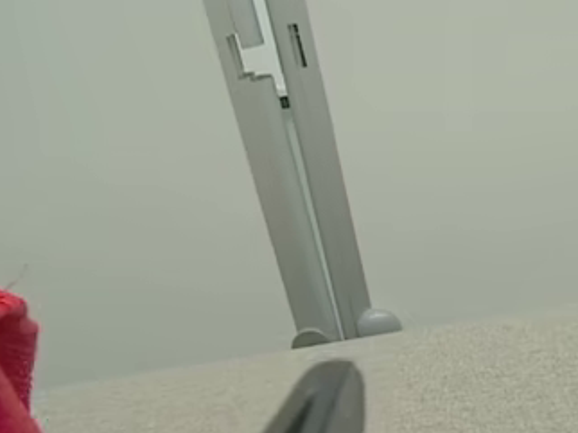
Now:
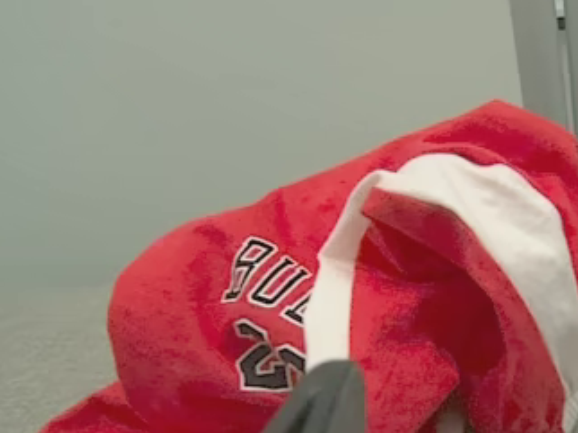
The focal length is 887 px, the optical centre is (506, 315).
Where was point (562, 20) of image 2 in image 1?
[286, 101]
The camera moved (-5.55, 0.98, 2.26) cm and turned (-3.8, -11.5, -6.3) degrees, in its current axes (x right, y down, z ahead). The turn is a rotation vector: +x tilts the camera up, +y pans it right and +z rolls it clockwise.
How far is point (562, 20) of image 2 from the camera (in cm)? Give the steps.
Same point in image 1: (286, 101)
Lens distortion: small
Without the rotation = (286, 101) rotated by (3.8, 11.5, 6.3) degrees = (493, 31)
Shift in x = 493 - 562 = -69 px
Pixels from centre = 493 - 506 = -13 px
Depth = (focal length * move right - pixels from centre * move ahead) / shift = (887 * (-5.55) - (-13) * 2.26) / (-69) = (-4922.85 - (-29.38)) / (-69) = -4893.47 / (-69) = 70.9 cm
